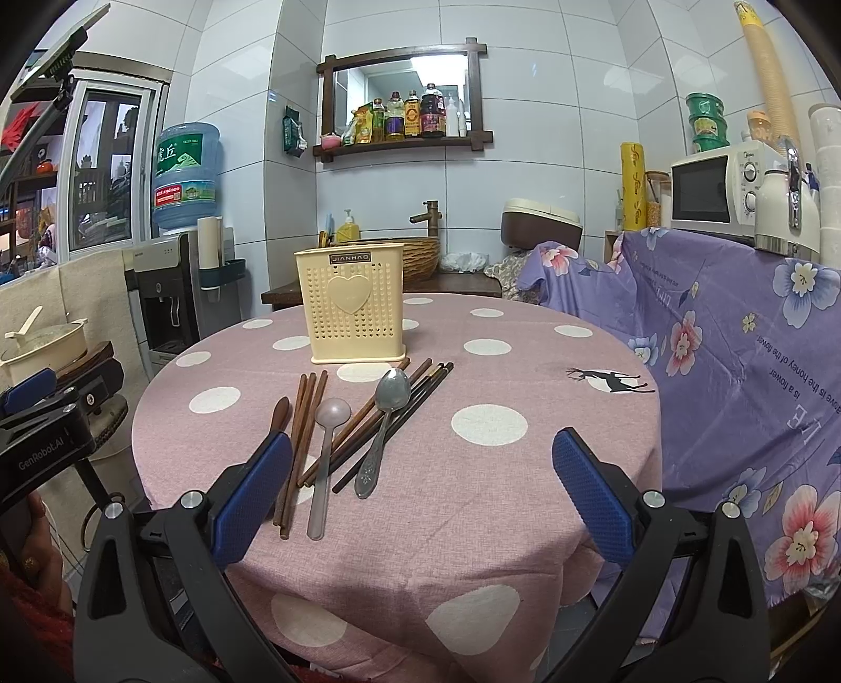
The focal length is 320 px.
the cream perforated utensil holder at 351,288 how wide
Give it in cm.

13 centimeters

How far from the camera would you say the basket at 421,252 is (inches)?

39 inches

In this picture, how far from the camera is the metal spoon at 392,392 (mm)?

310 millimeters

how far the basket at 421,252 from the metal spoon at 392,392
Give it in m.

0.76 meters

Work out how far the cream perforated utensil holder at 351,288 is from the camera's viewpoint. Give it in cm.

40 centimeters

